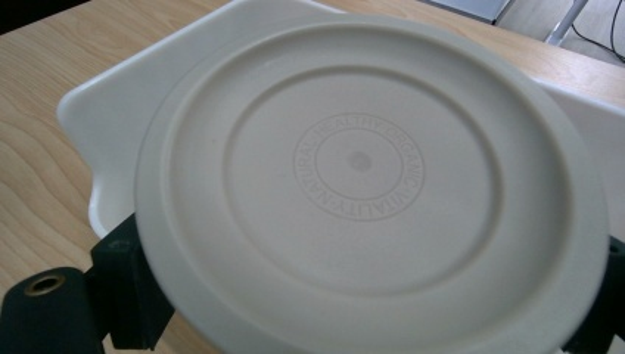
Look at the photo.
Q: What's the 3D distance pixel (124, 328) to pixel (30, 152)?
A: It comes to 8.9 in.
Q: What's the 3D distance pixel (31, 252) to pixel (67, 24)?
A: It comes to 10.3 in.
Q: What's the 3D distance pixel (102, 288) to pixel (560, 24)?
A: It comes to 74.5 in.
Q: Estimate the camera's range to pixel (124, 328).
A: That's 2.7 in.
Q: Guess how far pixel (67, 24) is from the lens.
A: 12.7 in from the camera.
